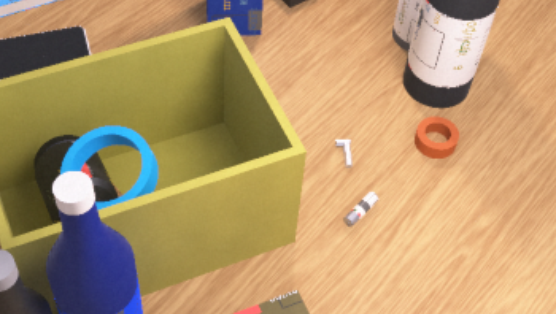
| line length the bottle at (96,289) to the spot at pixel (143,189) | 0.16 m |
| range to the spot at pixel (89,43) | 1.19 m |
| the spot at pixel (185,80) to the spot at pixel (89,43) dist | 0.23 m |
| the spot at pixel (131,151) → the spot at pixel (266,225) length | 0.22 m |
| farther from lens, the bottle at (96,289) or the spot at pixel (421,100) | the spot at pixel (421,100) |
| spatial distance the spot at pixel (164,110) to the spot at pixel (421,100) | 0.33 m |
